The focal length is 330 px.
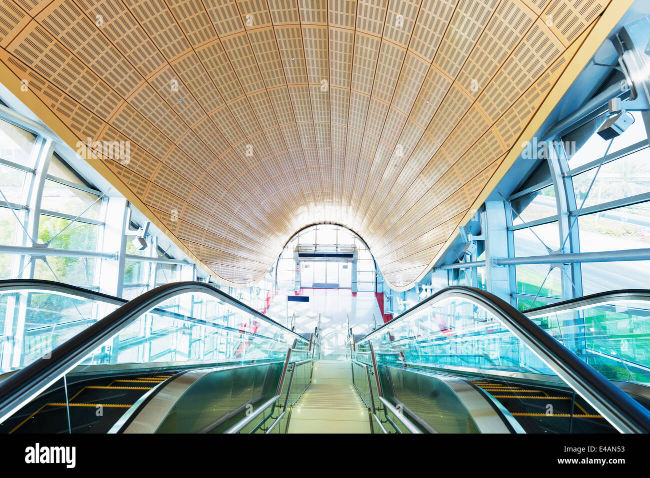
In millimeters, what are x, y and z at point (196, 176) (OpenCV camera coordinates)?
(-4616, -2268, 11750)

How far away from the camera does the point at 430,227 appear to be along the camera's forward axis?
12.6 meters

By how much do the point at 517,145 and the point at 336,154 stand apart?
340 inches

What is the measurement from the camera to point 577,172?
25.0 ft

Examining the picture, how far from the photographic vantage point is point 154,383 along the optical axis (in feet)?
10.3

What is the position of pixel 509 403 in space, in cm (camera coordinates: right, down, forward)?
(132, 118, 233)

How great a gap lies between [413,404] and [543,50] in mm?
6130

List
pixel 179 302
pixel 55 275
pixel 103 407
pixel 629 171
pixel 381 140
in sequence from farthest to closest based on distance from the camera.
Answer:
pixel 381 140
pixel 55 275
pixel 629 171
pixel 179 302
pixel 103 407

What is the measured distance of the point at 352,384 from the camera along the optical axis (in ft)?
33.4

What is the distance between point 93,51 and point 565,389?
354 inches

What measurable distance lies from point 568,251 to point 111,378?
30.4ft

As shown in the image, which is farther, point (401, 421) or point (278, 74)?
point (278, 74)

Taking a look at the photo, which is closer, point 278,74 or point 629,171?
point 629,171

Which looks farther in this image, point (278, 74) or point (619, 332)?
point (278, 74)

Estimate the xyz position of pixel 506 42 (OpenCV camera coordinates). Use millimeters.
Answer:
(3343, -3623, 6004)

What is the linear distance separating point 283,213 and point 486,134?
15.0m

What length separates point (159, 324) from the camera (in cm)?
339

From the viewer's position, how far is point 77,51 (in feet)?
21.0

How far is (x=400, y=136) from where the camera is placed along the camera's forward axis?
1052cm

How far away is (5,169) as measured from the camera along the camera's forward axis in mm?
7621

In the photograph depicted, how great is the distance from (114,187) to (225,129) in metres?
3.86

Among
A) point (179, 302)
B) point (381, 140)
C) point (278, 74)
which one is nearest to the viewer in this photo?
point (179, 302)

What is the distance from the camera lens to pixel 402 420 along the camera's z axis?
3.69 meters
